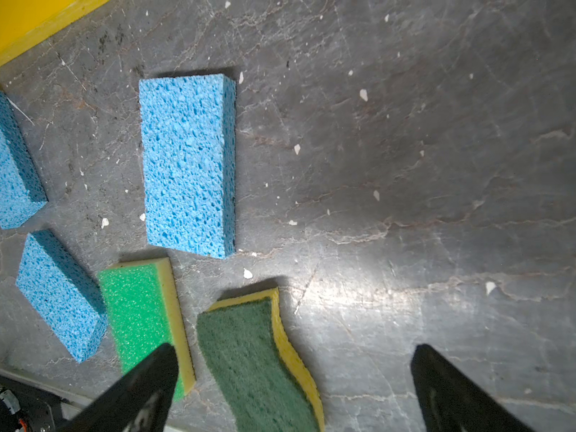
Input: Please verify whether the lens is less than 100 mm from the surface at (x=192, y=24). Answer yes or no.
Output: no
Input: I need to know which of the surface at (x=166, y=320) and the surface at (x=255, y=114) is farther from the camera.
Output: surface at (x=166, y=320)
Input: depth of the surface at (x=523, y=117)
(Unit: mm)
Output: 119
